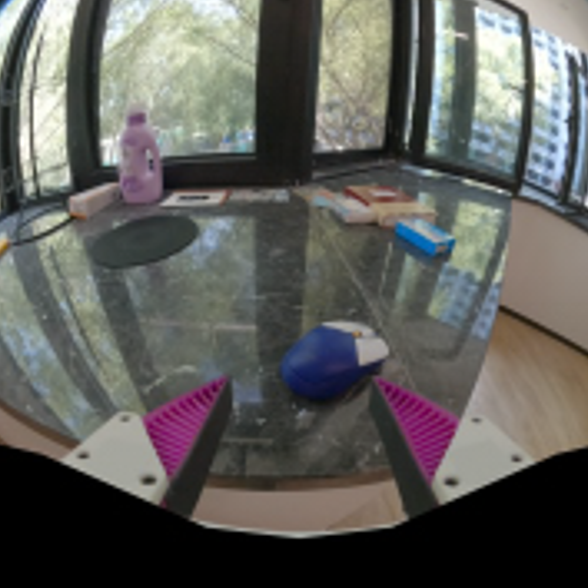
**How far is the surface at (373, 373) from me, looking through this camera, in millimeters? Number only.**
271

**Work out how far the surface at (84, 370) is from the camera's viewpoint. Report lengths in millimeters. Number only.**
242

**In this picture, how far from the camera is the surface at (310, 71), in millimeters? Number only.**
577

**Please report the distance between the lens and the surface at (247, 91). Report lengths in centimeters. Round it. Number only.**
63

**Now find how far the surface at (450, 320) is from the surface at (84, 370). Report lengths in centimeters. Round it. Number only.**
44

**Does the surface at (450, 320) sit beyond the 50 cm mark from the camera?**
nope

